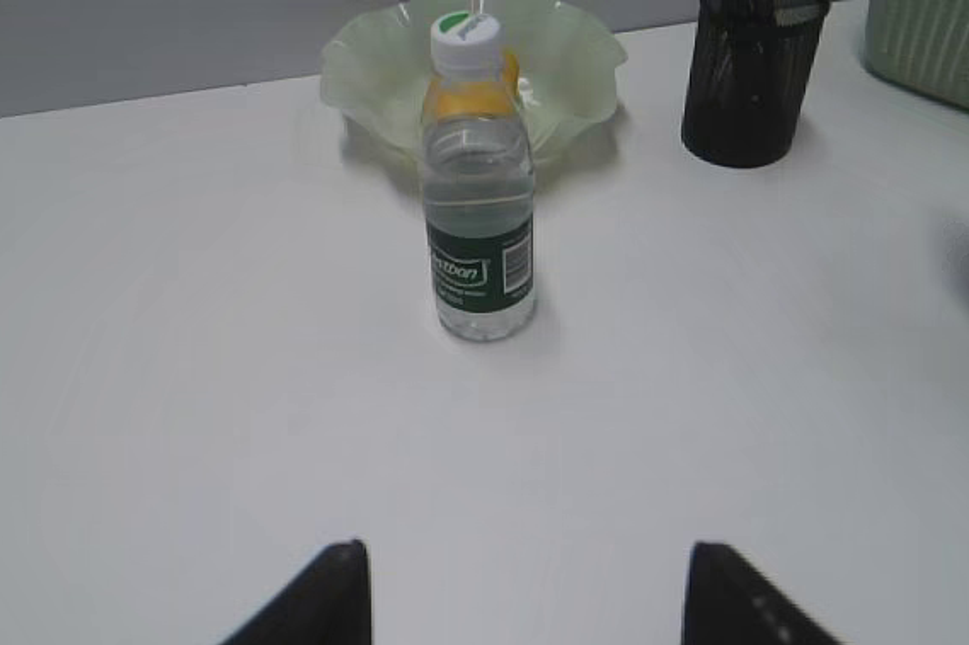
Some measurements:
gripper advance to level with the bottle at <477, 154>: 30.5 cm.
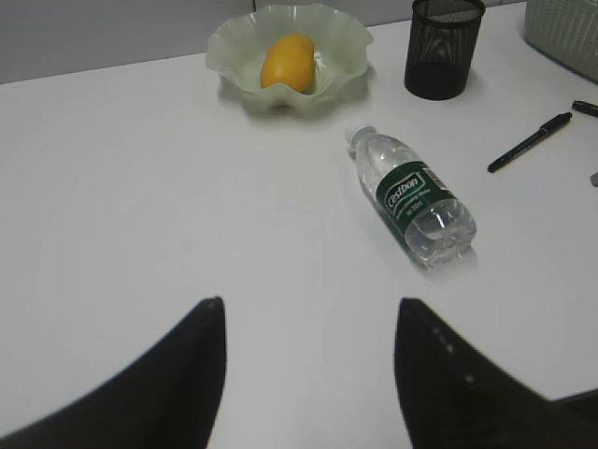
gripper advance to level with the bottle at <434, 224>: 26.2 cm.
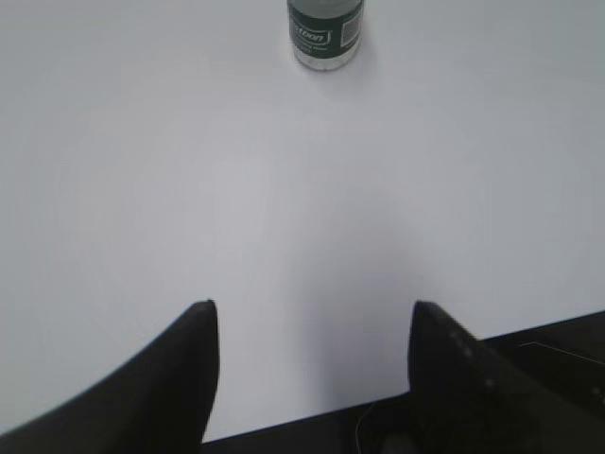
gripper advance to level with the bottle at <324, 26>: 25.3 cm.
